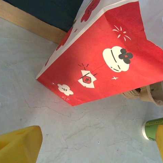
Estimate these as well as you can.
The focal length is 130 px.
Input: How far the fingers are from the red paper bag at [126, 57]? [millimetres]
Output: 96
